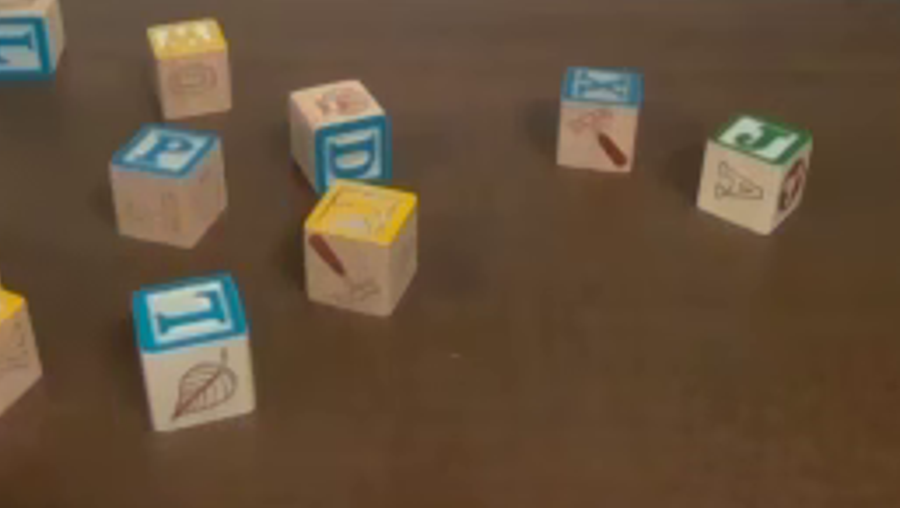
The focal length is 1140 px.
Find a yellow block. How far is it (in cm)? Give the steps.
Pixel: (365, 211)
Opposite edges: (320, 205), (406, 220)
Apparent span = √((406 - 320)² + (220 - 205)²) = 87 px
Physical span ≈ 2.9 cm
Depth = focal length · physical span / apparent span = 1140 · 2.9 / 87 = 38.0 cm
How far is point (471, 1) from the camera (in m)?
0.605
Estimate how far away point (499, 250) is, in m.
0.413
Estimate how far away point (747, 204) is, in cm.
42.3
